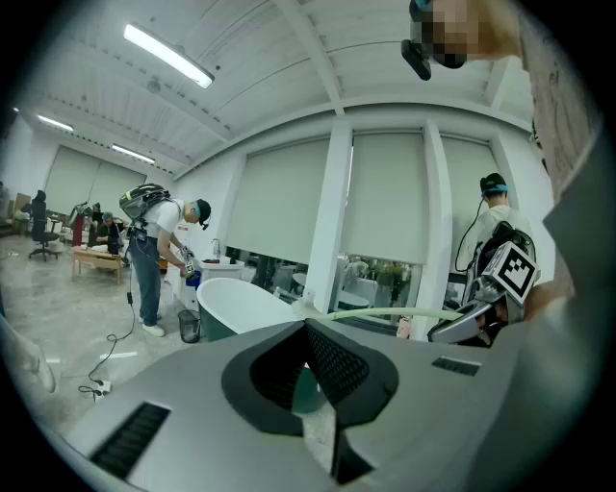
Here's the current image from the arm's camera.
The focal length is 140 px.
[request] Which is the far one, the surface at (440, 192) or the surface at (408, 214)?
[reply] The farther one is the surface at (408, 214).
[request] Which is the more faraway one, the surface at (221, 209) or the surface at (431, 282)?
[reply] My answer is the surface at (221, 209).
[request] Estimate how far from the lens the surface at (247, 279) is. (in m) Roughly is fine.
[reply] That's 1.9 m.
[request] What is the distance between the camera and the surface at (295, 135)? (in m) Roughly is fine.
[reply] Depth: 1.6 m.
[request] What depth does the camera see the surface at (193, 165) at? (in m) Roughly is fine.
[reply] Its depth is about 2.7 m.
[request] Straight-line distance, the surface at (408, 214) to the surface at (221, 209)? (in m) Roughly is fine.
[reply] approx 2.4 m
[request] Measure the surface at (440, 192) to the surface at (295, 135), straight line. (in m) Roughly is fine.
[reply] Roughly 1.8 m in a straight line.
